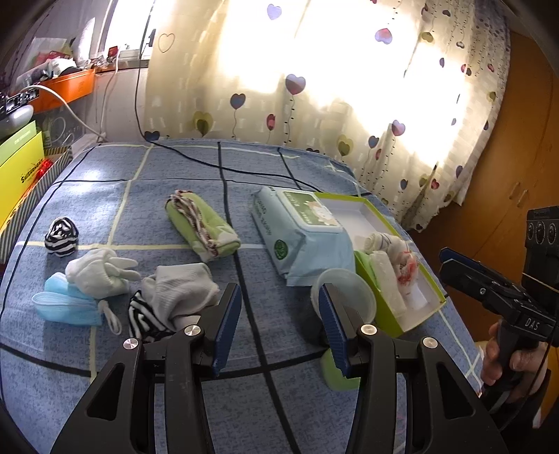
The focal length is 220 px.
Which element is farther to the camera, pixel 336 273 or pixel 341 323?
pixel 336 273

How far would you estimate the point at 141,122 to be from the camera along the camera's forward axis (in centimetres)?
42.9

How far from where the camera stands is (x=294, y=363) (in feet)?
0.611

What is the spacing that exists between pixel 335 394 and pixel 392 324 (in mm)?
111

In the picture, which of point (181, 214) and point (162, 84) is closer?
point (181, 214)

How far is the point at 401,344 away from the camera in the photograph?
68 millimetres

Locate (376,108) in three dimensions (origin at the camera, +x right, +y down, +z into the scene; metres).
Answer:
(0.338, -0.433, 0.587)

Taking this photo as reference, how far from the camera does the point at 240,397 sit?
0.147 metres

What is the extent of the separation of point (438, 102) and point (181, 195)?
964mm

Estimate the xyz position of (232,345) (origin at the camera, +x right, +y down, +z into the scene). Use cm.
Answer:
(-4.3, 10.6, 18.4)

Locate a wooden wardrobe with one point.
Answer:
(517, 175)

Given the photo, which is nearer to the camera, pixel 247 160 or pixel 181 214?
pixel 181 214

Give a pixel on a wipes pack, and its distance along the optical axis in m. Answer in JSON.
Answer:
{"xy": [307, 238], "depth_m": 0.231}

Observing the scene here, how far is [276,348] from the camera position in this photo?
194mm

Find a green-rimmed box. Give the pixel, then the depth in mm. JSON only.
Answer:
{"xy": [363, 206], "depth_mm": 453}

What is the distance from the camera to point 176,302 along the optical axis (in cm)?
13.9

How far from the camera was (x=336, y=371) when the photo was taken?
0.522 ft

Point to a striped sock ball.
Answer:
[61, 236]

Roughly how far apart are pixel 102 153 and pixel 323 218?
485 mm

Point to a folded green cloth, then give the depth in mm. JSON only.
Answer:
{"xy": [203, 227], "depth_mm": 237}

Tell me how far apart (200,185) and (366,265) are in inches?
11.66

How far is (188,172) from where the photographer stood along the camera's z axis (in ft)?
1.239

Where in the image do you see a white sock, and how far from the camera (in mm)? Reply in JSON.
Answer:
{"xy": [98, 272], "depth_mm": 136}
